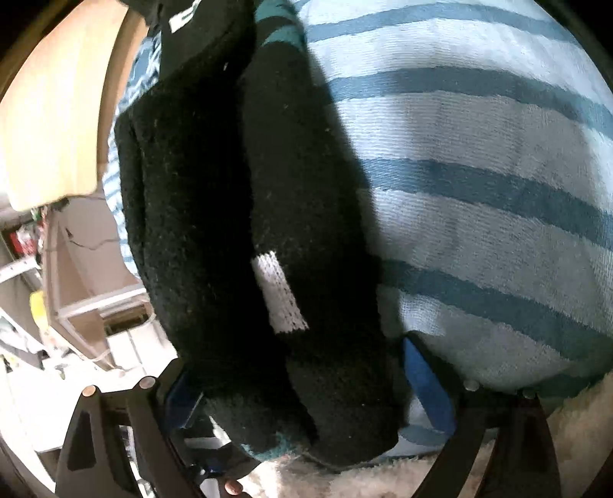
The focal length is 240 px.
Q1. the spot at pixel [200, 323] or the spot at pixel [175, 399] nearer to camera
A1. spot at pixel [175, 399]

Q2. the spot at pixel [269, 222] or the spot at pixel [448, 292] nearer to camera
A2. spot at pixel [448, 292]

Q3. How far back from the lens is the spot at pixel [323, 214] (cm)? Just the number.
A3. 8.5

